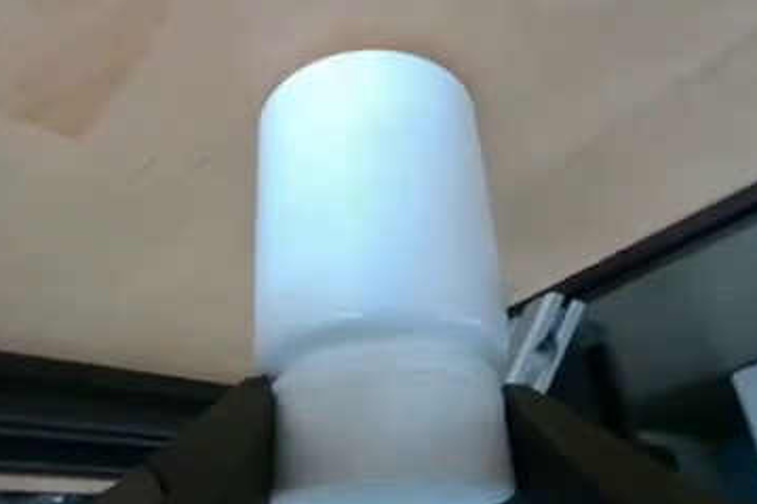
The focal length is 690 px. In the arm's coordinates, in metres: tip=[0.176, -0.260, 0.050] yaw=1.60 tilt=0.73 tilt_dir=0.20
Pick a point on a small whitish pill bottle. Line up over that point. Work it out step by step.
Small whitish pill bottle: at (372, 275)
Spot straight below the gripper: (397, 420)
Offset right in the picture ≈ -0.003 m
Offset up in the picture ≈ 0.023 m
Picture right, in the arm's axes = (cos(yaw), sin(yaw)) = (cos(1.60), sin(1.60)) = (-0.029, 1.000)
Picture up, in the arm's axes = (-sin(yaw), cos(yaw)) = (-1.000, -0.029)
Move = offset right * picture right + offset up * picture up = -0.003 * (-0.029, 1.000) + 0.023 * (-1.000, -0.029) = (-0.023, -0.004) m
New position = tip + move = (0.176, -0.260) + (-0.023, -0.004) = (0.153, -0.264) m
Distance to move = sqrt((-0.023)^2 + (-0.004)^2) = 0.023 m
Lined up before moving (within 0.02 m)? 0.023 >= 0.02, so no
